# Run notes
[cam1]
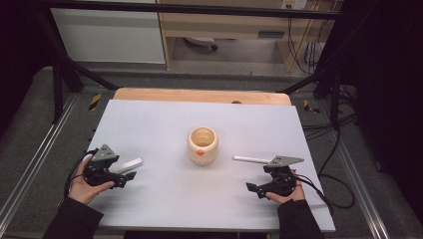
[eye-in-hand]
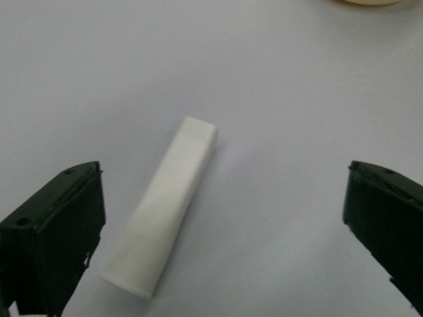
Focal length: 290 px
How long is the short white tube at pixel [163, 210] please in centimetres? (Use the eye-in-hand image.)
8.8

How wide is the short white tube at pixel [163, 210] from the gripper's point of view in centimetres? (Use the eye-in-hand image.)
2.1

